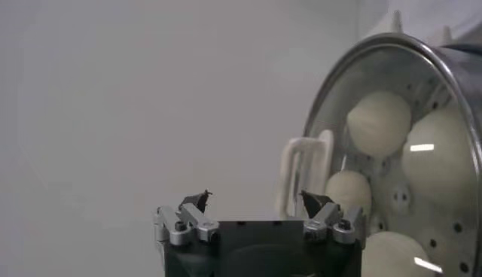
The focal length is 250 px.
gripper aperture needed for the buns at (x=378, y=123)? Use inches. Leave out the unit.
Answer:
2.7
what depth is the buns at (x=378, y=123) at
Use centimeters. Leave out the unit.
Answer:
26.4
